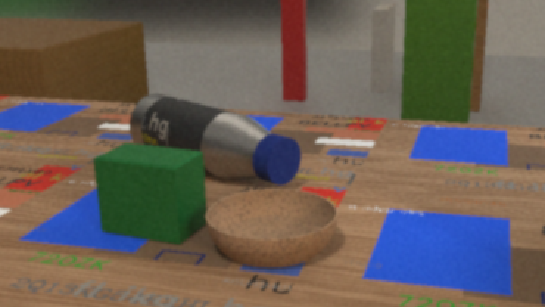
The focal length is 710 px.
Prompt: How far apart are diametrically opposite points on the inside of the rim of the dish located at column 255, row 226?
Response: 6.6 centimetres

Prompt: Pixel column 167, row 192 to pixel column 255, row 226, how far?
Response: 5.2 centimetres

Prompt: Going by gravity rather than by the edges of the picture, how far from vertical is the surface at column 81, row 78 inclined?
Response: 0 deg

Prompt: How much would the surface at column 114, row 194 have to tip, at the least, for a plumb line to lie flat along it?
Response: 0 deg

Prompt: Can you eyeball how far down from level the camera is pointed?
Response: 18 deg

